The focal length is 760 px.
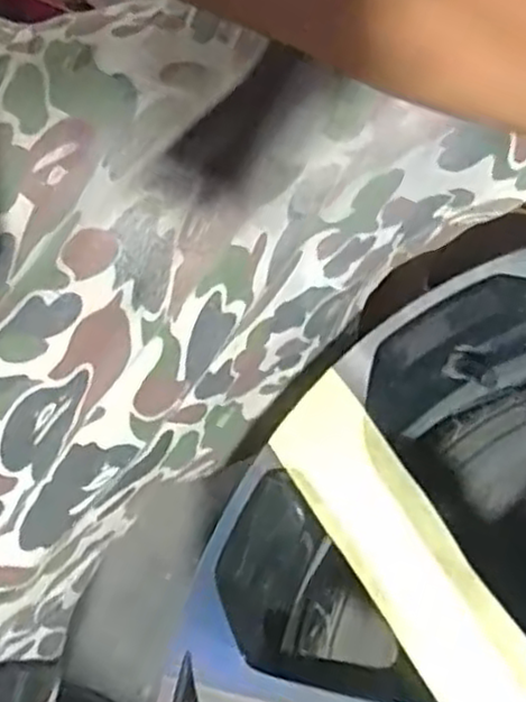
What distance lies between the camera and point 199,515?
2.463 ft

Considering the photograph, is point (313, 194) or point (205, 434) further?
point (205, 434)

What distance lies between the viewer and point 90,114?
1.125 feet

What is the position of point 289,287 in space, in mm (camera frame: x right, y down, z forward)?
(14, -33, 373)

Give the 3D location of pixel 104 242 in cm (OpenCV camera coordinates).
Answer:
(-6.5, -4.7, 32.0)

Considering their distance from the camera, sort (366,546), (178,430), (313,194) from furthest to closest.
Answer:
(178,430) → (366,546) → (313,194)

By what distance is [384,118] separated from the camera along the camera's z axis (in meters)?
0.31

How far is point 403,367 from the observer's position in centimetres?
41.3

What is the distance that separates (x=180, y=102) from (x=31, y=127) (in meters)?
0.08

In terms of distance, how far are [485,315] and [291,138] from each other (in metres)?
0.16

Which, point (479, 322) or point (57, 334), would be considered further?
point (479, 322)

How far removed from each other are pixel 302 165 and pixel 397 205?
0.08m

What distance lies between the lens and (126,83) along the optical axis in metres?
0.34

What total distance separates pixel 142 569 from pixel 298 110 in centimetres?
54.6

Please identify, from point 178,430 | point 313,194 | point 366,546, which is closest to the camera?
point 313,194

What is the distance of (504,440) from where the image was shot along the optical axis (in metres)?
0.59

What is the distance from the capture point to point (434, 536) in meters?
0.36

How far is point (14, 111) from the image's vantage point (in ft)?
1.20

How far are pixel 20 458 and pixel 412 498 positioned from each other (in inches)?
6.96

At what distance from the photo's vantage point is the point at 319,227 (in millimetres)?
345

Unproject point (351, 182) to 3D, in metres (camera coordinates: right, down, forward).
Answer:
(0.040, -0.077, 0.332)

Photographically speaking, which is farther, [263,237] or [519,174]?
[519,174]

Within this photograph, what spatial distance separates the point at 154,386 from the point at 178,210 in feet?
0.28
